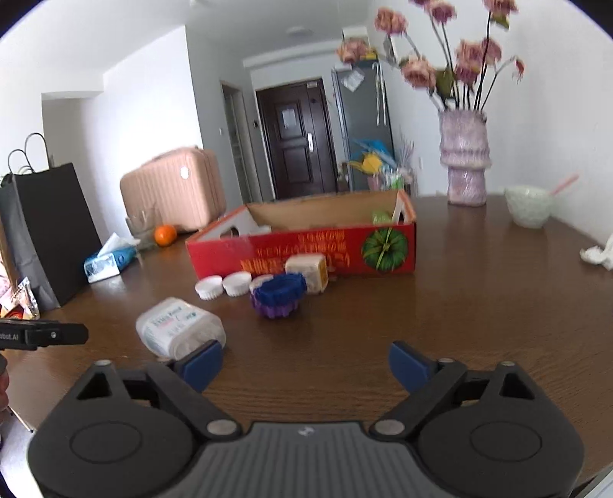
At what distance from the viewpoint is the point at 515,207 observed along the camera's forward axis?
0.44 metres

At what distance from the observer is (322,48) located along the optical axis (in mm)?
3483

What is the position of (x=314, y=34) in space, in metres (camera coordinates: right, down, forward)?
(0.097, -3.512, 3.019)

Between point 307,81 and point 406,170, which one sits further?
point 307,81

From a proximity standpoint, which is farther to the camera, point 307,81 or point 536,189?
point 307,81

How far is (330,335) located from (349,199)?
34.9 cm

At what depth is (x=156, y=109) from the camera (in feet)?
8.07

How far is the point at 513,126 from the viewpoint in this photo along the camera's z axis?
56.7 cm

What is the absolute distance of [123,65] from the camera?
2.20 m

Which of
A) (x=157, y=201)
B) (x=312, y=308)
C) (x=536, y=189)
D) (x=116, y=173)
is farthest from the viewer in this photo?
(x=116, y=173)

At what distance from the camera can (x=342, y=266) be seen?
0.37 meters

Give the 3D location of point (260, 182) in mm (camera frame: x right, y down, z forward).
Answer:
(-762, -1507, 4344)

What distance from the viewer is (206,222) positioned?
0.75m

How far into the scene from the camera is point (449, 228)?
48.2cm

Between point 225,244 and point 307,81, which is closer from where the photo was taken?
point 225,244

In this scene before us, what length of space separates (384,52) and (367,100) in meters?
0.72

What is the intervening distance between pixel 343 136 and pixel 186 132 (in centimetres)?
174.9

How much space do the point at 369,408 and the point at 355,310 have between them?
0.433ft

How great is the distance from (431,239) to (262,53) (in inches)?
189.08

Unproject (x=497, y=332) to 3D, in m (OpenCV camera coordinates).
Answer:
(0.179, 0.052, 0.223)

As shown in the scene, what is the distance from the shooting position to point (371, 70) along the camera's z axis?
2.49 meters

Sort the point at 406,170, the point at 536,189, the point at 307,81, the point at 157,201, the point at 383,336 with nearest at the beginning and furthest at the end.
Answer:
1. the point at 383,336
2. the point at 536,189
3. the point at 157,201
4. the point at 406,170
5. the point at 307,81

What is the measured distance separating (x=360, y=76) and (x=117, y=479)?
3423 millimetres
